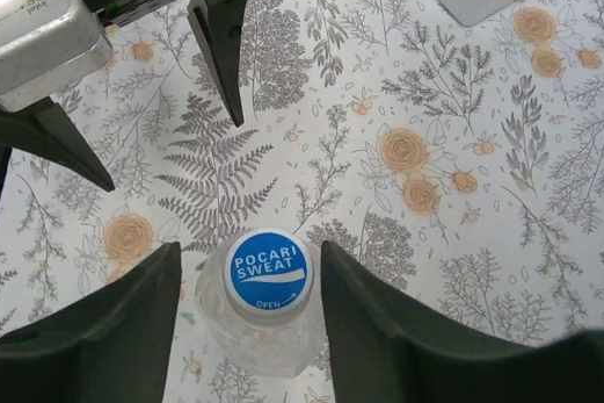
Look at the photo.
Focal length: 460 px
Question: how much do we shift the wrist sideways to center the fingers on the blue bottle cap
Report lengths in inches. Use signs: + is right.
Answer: 0.2

